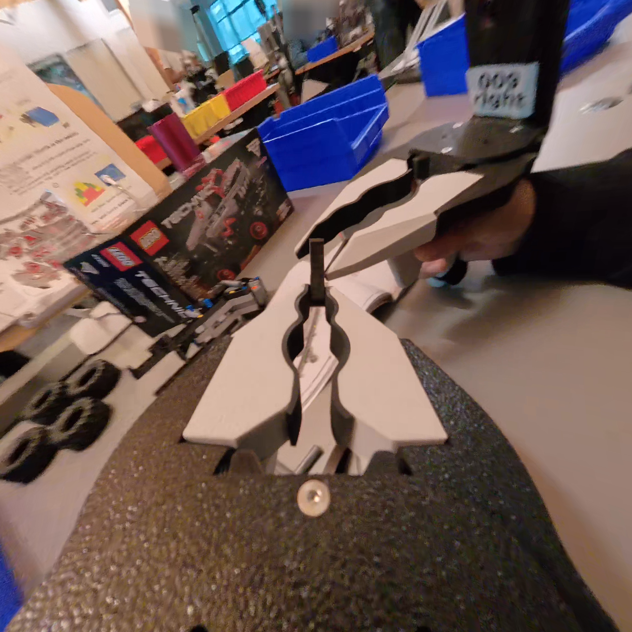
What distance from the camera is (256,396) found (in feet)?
0.244

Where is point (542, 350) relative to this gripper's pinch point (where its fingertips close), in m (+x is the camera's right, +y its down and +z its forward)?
(0.160, 0.039, 0.035)

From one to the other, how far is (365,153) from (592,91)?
0.325 meters

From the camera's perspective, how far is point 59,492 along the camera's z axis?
26.7 centimetres

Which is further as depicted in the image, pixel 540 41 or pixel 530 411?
pixel 530 411

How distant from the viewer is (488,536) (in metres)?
0.045

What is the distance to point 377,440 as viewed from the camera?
65 millimetres

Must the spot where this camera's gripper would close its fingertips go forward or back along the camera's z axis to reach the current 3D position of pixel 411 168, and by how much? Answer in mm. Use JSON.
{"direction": "forward", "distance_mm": 35}

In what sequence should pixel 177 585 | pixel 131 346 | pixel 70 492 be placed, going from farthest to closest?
pixel 131 346 → pixel 70 492 → pixel 177 585

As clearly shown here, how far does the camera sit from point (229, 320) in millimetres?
318

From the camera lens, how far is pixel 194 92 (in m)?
2.017

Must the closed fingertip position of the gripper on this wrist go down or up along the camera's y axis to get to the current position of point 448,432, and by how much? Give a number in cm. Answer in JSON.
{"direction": "down", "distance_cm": 4.3}

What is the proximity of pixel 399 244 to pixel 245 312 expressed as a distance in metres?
0.230

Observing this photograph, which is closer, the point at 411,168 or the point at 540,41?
the point at 540,41

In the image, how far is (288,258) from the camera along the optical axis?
39.8 centimetres

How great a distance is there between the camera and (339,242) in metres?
0.364

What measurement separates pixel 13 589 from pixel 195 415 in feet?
1.055

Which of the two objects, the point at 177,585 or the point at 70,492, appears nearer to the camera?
the point at 177,585

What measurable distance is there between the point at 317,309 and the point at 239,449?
215 millimetres

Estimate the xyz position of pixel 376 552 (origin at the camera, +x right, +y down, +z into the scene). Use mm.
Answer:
(10, 39, 43)

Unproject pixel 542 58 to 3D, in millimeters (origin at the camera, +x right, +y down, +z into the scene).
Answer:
(120, -136, 140)

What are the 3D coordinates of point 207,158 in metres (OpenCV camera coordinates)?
(-0.154, -0.223, 0.377)

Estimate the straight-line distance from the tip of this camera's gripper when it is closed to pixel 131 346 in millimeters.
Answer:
378

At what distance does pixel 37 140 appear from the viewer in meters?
0.354

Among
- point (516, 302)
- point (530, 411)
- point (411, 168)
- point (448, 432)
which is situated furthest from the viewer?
point (516, 302)

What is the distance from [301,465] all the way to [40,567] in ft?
0.799

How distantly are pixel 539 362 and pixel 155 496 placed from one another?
0.228 meters
